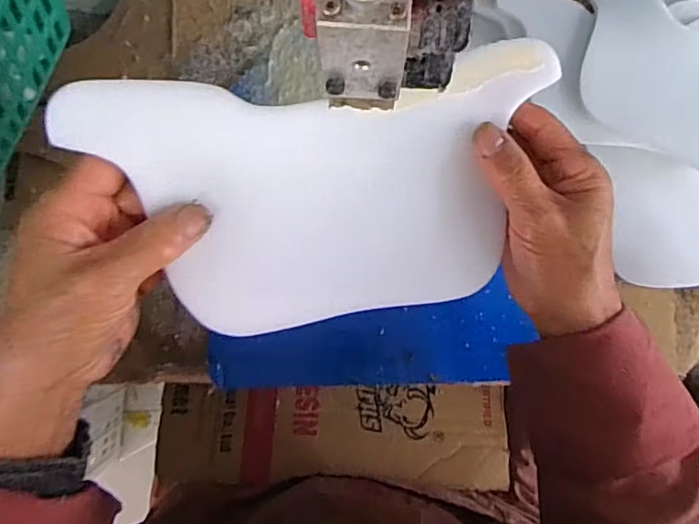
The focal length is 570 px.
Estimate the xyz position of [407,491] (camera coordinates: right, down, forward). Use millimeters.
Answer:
(50, 199, 492)

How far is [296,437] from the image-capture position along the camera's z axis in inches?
22.63

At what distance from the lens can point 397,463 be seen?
1.879 feet

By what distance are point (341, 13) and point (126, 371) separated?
0.391m

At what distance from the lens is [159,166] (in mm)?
293

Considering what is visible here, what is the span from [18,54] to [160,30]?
0.555 ft

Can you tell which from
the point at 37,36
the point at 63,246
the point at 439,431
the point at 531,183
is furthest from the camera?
the point at 439,431

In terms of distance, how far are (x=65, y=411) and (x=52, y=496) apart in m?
0.044

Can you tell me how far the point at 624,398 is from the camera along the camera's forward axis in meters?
0.314

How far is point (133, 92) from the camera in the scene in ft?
0.910

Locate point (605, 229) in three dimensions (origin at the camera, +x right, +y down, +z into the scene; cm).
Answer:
(14.3, -1.8, 31.1)

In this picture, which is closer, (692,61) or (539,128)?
(539,128)

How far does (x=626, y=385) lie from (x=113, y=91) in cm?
30.8

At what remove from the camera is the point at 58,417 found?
30.0 cm

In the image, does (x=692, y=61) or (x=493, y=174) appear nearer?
(x=493, y=174)

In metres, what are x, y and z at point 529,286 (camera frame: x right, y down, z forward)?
(0.106, 0.014, 0.330)

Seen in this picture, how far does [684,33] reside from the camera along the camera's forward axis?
1.670 feet

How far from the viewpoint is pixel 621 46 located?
51.0 cm

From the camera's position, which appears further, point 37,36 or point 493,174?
point 37,36

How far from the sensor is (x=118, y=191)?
0.986 feet

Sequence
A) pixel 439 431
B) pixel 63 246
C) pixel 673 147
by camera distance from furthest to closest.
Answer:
pixel 439 431
pixel 673 147
pixel 63 246

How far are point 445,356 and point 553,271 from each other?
8.40 inches

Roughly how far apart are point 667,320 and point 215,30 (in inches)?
19.73
